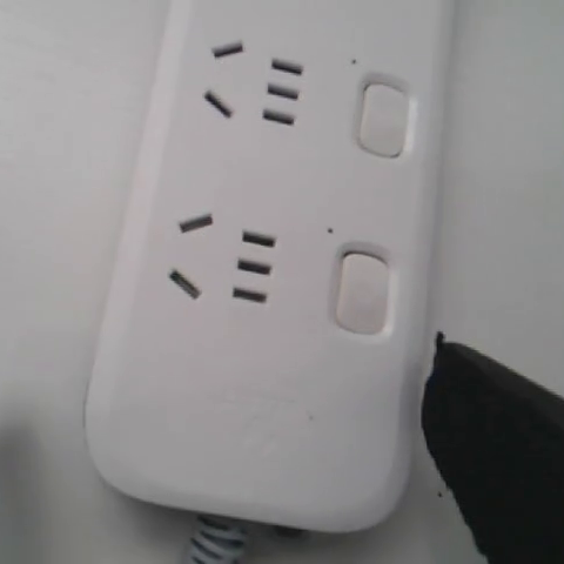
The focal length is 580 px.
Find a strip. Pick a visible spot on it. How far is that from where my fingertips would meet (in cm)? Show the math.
Where the fingertips would meet: pixel (210, 410), depth: about 12.0 cm
Strip: pixel (275, 304), depth: about 12.7 cm
Forward = object depth - fingertip depth = 12.7 - 12.0 = 0.7 cm
Right of the fingertips: about 1.4 cm
Down from the fingertips: about -2.1 cm
Total distance = sqrt(forward^2 + right^2 + down^2) = sqrt(0.7^2 + 1.4^2 + (-2.1)^2) = 2.6 cm
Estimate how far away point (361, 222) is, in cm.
13.5
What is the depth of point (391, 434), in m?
0.125
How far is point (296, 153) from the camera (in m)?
0.135
